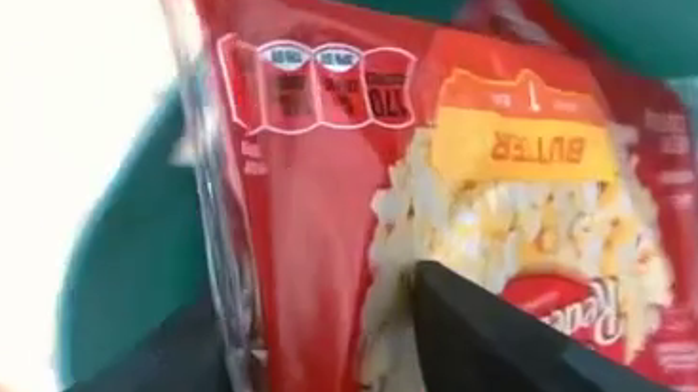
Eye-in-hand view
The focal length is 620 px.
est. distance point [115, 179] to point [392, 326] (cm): 7.0
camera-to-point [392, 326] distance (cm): 9.8
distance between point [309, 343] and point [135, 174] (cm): 6.8
